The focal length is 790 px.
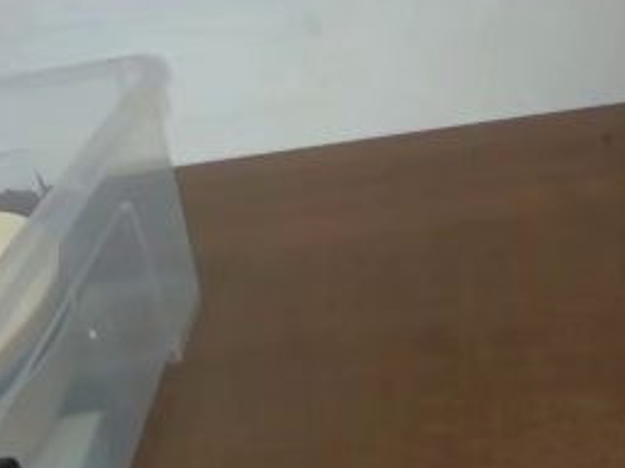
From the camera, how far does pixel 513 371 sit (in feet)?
1.183

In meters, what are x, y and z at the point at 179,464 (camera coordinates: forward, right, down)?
(0.362, -0.057, 0.101)

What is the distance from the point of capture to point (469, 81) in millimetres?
596

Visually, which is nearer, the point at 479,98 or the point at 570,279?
the point at 570,279

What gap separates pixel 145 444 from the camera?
0.378 m

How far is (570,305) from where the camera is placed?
1.284 ft

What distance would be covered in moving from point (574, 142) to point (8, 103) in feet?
1.190

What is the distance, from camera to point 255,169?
0.624m

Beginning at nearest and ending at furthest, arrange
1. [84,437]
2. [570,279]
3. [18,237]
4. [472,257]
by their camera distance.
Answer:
1. [18,237]
2. [84,437]
3. [570,279]
4. [472,257]

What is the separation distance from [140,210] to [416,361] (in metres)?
0.149

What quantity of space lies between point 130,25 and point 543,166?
0.321 m

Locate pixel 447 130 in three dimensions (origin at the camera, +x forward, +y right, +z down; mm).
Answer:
(609, 107, -81)

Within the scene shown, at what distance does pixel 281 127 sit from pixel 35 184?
22.3 centimetres

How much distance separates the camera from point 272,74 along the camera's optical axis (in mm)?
613

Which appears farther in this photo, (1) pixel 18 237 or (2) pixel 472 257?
(2) pixel 472 257

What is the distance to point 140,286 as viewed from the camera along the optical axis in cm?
38.2

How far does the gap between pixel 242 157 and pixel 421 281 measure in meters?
0.253

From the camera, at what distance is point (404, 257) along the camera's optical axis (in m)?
0.468

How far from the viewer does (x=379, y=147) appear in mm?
608

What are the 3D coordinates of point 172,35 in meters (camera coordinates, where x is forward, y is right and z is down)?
(0.606, -0.103, -0.149)

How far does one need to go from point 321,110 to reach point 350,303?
0.230m

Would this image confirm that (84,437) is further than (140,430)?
No

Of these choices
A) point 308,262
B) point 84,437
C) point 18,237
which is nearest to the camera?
point 18,237
